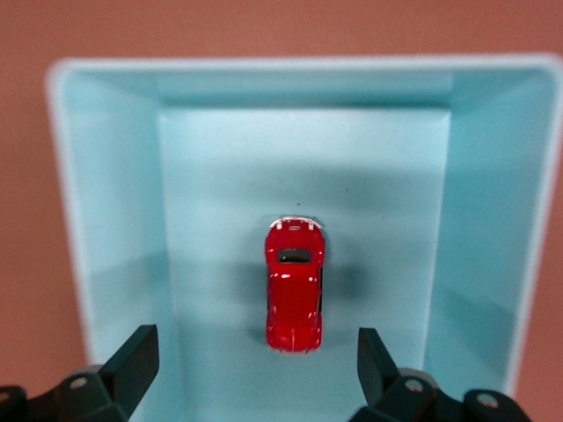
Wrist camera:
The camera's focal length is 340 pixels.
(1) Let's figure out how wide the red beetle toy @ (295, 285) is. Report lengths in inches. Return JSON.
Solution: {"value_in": 1.6}
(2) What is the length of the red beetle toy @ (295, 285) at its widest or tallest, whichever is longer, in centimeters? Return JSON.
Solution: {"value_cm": 10.3}
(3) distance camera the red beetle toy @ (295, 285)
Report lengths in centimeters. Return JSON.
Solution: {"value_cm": 24.7}
